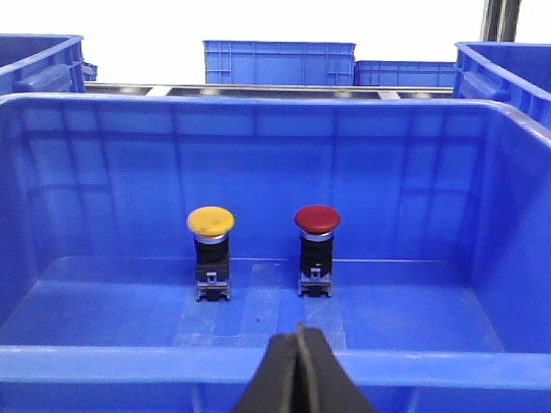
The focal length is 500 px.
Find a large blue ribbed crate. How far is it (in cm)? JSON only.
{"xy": [468, 317], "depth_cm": 41.1}
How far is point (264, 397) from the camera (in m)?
0.085
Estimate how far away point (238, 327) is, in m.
0.408
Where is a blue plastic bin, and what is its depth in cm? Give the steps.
Location: (233, 61)
Opposite edges: (205, 62), (352, 64)
Apparent size = √((352 - 205)² + (64 - 62)²) = 147 px
True size ≈ 36.7 cm
Distance from the camera = focal length × true size / apparent size = 500 × 36.7 / 147 = 124.8 cm
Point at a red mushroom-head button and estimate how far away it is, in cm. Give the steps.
Location: (316, 219)
Opposite edges: (295, 219), (340, 219)
Apparent size = 340 - 295 = 45 px
True size ≈ 3.7 cm
Distance from the camera = focal length × true size / apparent size = 500 × 3.7 / 45 = 41.1 cm
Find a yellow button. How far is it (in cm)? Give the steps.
Location: (207, 221)
Opposite edges: (187, 222), (234, 222)
Apparent size = 234 - 187 = 47 px
True size ≈ 3.7 cm
Distance from the camera = focal length × true size / apparent size = 500 × 3.7 / 47 = 39.4 cm
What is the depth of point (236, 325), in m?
0.409
